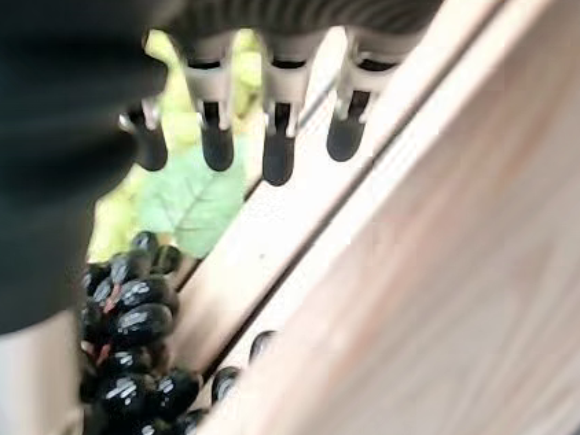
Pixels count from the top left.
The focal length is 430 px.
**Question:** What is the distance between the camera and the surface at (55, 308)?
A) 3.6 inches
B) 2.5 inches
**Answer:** B)

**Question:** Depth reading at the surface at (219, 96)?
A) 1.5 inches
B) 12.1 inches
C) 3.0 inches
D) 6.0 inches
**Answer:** D)

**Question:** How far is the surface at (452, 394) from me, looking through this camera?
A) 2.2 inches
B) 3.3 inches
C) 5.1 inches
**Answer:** B)

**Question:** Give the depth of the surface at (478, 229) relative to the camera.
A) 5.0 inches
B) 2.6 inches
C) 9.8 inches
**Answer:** B)

